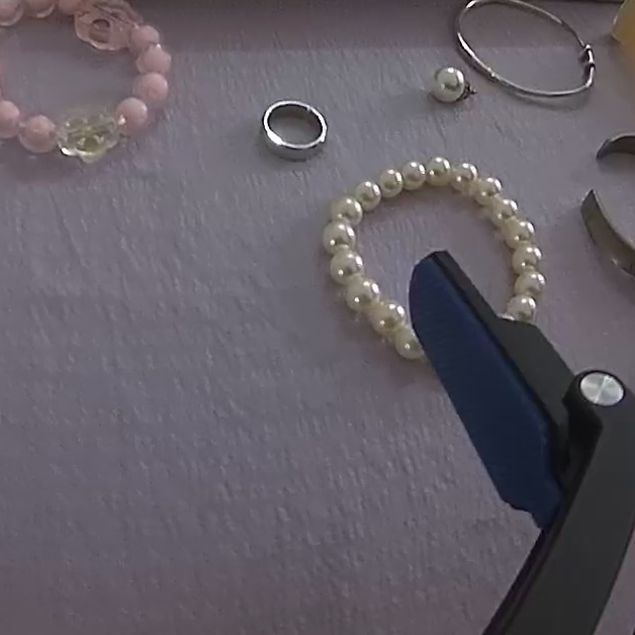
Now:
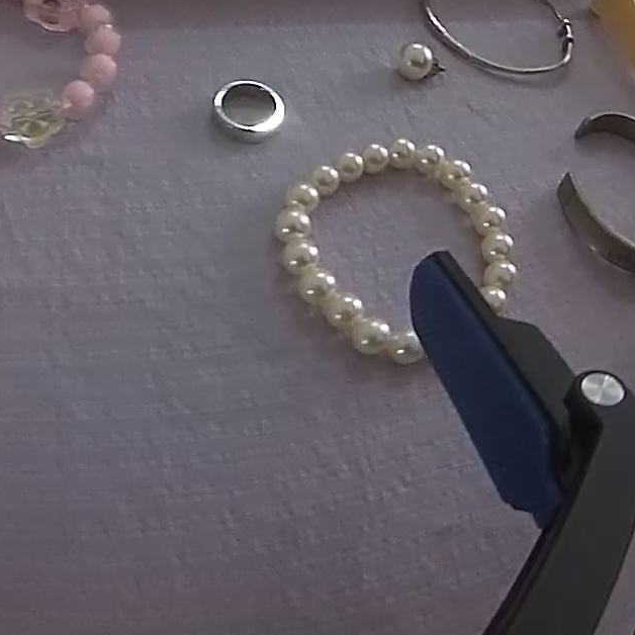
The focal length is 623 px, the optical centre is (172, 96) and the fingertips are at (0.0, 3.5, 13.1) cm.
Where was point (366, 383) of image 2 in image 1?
[408, 386]
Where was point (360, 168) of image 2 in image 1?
[400, 184]
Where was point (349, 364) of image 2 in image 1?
[392, 368]
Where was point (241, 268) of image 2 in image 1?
[291, 278]
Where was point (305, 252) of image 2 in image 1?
[351, 262]
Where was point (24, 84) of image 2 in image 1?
[78, 101]
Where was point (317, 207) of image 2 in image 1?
[361, 221]
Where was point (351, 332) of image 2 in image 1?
[394, 337]
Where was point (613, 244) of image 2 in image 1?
[633, 257]
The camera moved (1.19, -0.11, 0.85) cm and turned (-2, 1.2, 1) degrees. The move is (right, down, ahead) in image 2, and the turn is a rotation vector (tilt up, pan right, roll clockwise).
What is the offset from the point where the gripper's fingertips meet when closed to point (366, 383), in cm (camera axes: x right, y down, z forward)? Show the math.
Match in image 1: (408, 386)
Lens distortion: too large to triangulate
Depth ≈ 13.3 cm
Right of the camera ≈ 4.7 cm
Down from the camera ≈ 6.9 cm
Offset = (right, down, depth) - fingertips = (4.7, 6.9, 13.3) - (0.0, 3.5, 13.1) = (4.7, 3.4, 0.2) cm
Between the fingers? no
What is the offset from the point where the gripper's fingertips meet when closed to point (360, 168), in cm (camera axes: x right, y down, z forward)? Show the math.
Match in image 1: (400, 184)
Lens distortion: too large to triangulate
Depth ≈ 17.2 cm
Right of the camera ≈ 5.4 cm
Down from the camera ≈ 2.1 cm
Offset = (right, down, depth) - fingertips = (5.4, 2.1, 17.2) - (0.0, 3.5, 13.1) = (5.4, -1.4, 4.1) cm
Between the fingers? no
